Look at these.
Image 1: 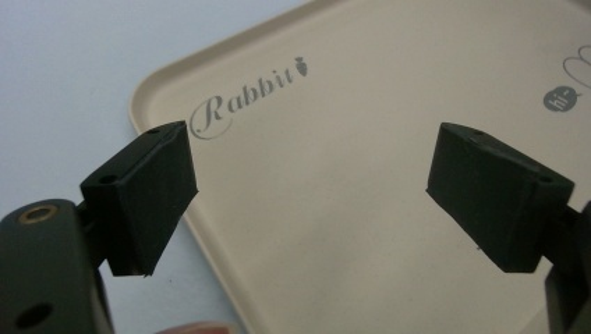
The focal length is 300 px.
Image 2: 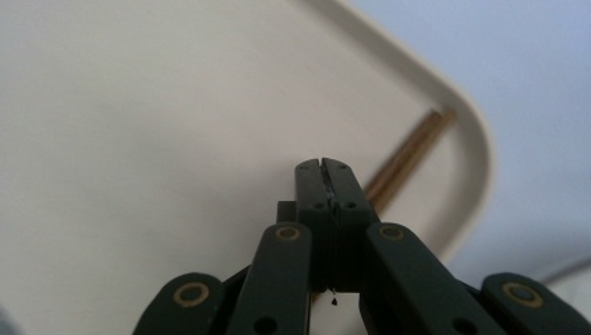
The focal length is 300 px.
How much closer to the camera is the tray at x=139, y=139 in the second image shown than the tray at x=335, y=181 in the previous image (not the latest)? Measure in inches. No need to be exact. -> 3 inches.
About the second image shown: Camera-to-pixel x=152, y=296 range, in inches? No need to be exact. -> Roughly 5 inches.
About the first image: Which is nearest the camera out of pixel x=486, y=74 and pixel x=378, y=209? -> Pixel x=378, y=209.
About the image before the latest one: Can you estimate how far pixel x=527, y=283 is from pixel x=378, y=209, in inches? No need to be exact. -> Roughly 3 inches.
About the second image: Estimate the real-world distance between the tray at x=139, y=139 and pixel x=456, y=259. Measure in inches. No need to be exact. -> Roughly 5 inches.
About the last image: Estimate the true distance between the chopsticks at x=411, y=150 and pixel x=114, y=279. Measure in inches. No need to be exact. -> Roughly 5 inches.
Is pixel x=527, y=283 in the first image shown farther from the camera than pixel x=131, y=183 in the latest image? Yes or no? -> Yes.
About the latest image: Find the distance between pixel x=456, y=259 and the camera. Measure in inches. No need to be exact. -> Roughly 5 inches.
